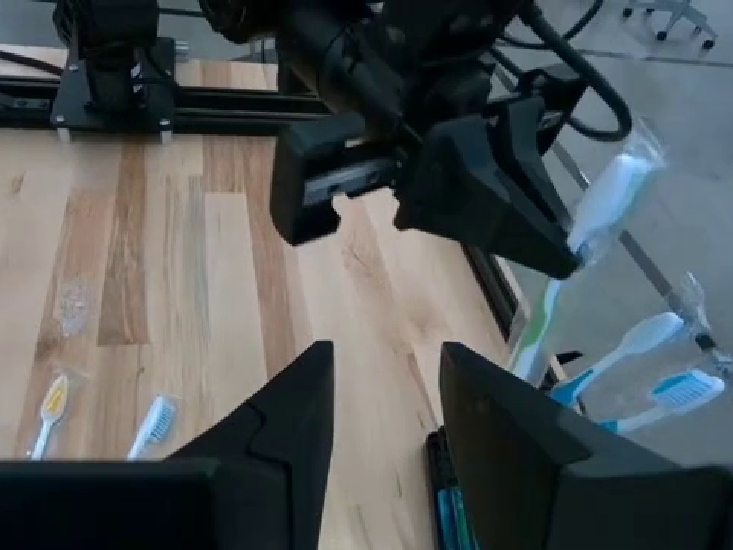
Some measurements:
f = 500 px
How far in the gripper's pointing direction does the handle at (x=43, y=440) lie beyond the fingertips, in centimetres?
I'd say 17.9 cm.

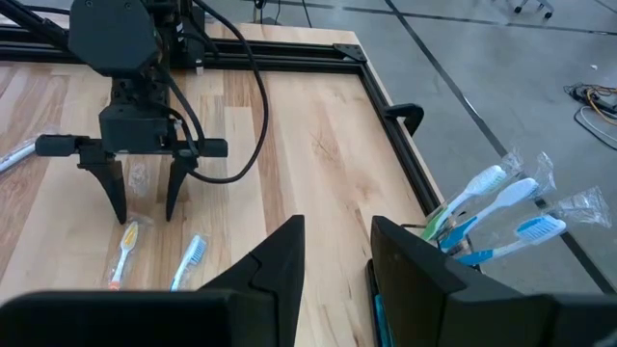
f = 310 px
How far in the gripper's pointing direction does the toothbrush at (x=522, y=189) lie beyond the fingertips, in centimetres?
I'd say 12.9 cm.

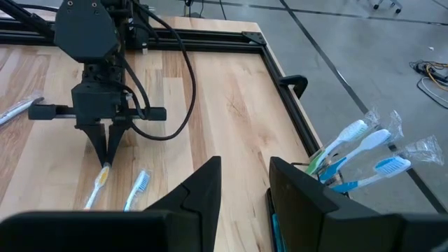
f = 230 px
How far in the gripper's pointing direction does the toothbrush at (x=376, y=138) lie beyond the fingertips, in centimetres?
I'd say 13.0 cm.

